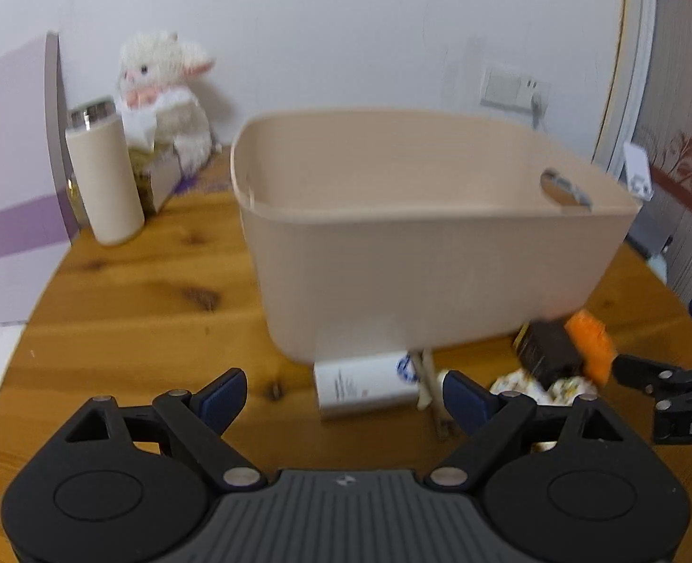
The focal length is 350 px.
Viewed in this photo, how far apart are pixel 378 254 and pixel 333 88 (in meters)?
0.507

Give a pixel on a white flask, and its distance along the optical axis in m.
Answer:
(105, 170), 0.281 m

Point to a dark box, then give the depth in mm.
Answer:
(547, 355), 202 mm

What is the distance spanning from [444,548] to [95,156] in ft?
1.247

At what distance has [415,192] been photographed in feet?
1.207

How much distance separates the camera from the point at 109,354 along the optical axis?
0.221 metres

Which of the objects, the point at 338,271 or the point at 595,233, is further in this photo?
the point at 595,233

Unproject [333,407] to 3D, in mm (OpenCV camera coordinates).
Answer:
(-7, 72, 193)

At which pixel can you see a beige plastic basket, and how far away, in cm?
(431,246), 16.0 cm

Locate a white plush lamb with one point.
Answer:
[166,99]

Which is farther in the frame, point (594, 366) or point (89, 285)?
point (89, 285)

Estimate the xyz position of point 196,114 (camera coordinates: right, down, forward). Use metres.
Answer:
(-0.221, -0.247, 0.447)

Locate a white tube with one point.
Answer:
(365, 390)

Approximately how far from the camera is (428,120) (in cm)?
32.3

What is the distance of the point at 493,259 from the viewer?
0.176 metres

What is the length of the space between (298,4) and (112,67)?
1.083 feet

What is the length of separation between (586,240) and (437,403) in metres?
0.142

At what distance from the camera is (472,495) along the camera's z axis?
5.7 centimetres

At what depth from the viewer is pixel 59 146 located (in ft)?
1.408

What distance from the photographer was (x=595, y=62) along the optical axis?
21.78 inches

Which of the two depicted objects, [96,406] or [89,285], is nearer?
[96,406]

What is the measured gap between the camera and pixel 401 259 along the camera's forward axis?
16.4 centimetres
